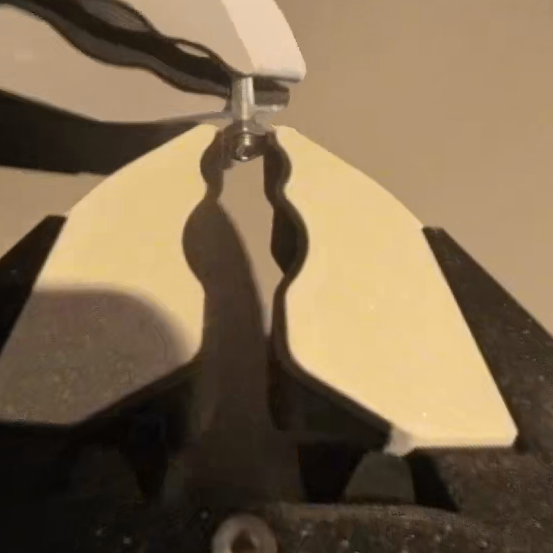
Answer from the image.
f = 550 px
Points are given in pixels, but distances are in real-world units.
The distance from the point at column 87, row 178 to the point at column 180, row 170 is 4.0 inches.
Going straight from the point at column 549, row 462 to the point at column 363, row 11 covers 9.6 inches.
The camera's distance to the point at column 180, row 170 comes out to 4.1 inches.
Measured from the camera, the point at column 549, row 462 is 2.6 inches away.
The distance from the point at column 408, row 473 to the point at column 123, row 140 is 6.7 inches.
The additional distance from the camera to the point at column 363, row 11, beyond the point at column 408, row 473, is 7.5 inches.
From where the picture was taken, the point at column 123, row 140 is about 7.9 inches away.
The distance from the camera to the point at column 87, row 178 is 7.5 inches.
